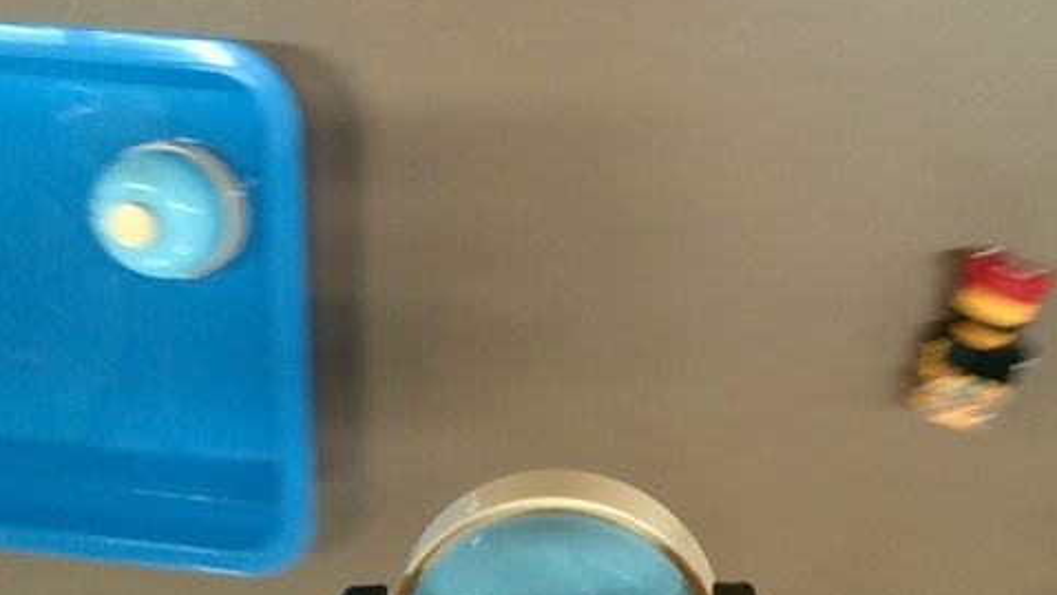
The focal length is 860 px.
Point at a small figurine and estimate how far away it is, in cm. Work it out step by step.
Position in the image: (969, 361)
Edges: (945, 424), (1020, 262)
Apparent span = sqrt((1020 - 945)^2 + (424 - 262)^2) = 179 px
Real span ≈ 8.0 cm
Distance = focal length * real span / apparent span = 860 * 8.0 / 179 = 38.4 cm
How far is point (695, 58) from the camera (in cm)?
37.6
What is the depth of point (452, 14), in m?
0.378
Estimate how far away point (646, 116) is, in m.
0.384
